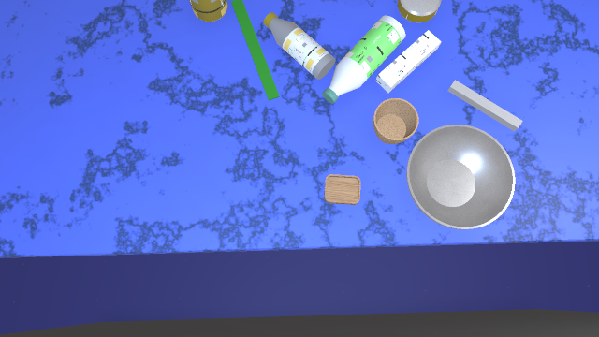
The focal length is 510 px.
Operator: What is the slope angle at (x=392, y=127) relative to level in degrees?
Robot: 0
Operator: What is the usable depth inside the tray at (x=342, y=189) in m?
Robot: 0.008
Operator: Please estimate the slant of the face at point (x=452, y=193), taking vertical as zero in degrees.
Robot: 90
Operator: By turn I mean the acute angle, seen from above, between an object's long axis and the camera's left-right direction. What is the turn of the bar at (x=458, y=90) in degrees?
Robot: 34
